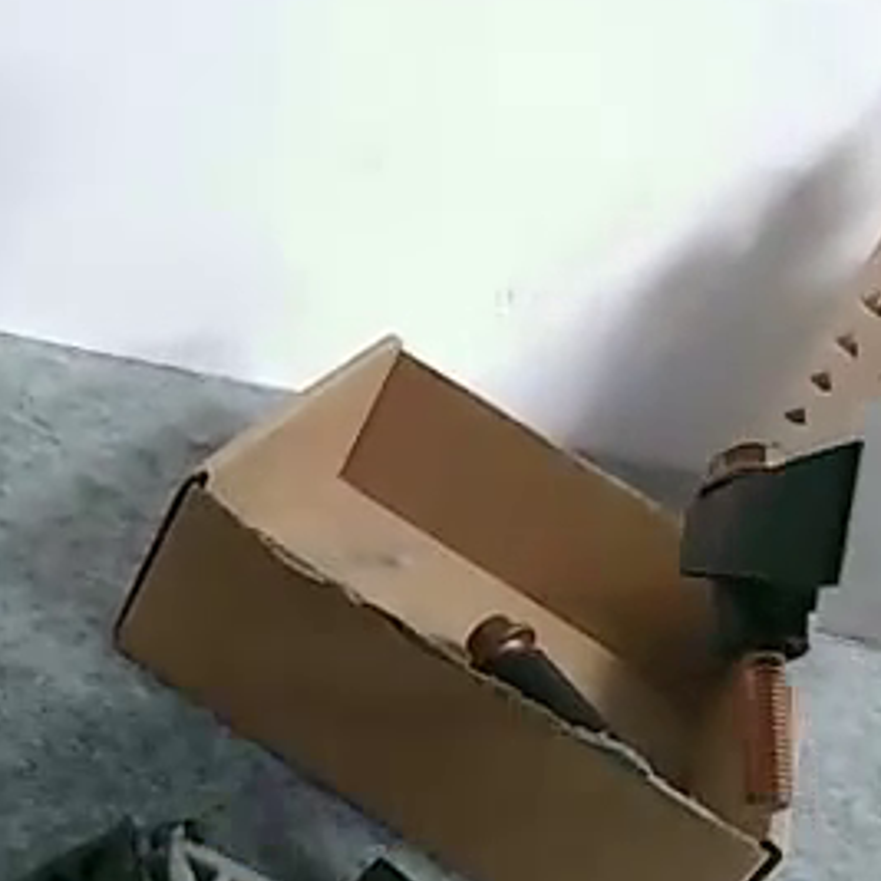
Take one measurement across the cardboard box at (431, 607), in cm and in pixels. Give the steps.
True size ≈ 14.8 cm
Edge pixels: (208, 460), (778, 836)
Size in pixels = √((778 − 208)² + (836 − 460)²) = 683 px
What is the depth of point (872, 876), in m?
0.427
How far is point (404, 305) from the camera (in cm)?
51.8
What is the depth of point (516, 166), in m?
0.497
